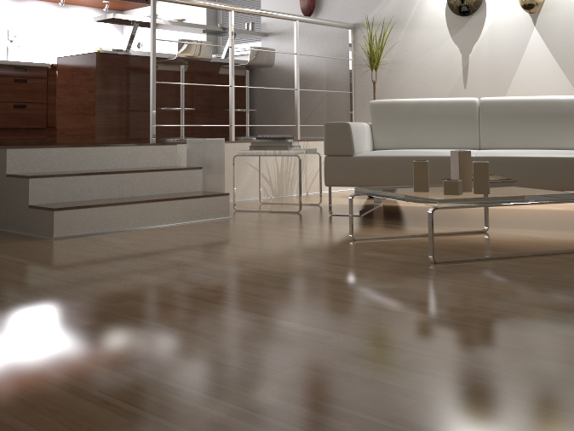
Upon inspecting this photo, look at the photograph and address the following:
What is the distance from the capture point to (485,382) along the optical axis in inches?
66.2

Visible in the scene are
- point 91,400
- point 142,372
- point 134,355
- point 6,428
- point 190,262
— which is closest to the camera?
point 6,428

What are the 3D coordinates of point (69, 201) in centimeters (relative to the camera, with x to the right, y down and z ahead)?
(-118, -7, 406)

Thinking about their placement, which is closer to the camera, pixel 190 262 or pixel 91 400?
pixel 91 400

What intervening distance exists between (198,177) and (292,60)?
2.82 m

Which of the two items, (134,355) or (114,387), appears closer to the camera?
(114,387)

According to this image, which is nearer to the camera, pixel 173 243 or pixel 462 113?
pixel 173 243

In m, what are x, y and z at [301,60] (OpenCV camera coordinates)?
(0.14, -1.49, 7.11)

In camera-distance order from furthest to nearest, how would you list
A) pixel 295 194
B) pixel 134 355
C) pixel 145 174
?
pixel 295 194 > pixel 145 174 > pixel 134 355

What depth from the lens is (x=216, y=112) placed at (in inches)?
283

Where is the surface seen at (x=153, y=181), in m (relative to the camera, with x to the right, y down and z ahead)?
(-0.80, -0.20, 4.47)

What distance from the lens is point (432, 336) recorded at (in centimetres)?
202

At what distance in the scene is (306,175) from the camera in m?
6.27

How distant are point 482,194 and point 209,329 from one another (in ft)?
5.33

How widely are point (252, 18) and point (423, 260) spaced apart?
5.14 metres

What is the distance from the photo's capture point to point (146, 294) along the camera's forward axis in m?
2.50

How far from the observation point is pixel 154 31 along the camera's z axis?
4999 millimetres

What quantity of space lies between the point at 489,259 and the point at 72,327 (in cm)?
177

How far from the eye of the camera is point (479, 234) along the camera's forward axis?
389 cm

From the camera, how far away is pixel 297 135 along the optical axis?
6187mm

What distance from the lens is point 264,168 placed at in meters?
5.90

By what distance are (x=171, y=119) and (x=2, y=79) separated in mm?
1918

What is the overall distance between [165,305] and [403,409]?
3.34ft
